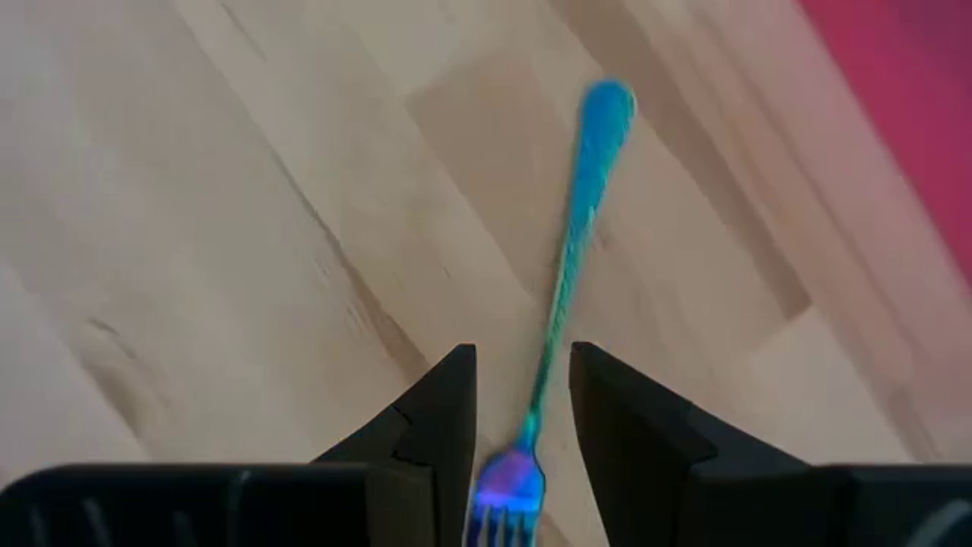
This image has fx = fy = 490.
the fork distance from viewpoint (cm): 17.2
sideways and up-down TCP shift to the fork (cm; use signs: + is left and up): [0.1, -7.2]
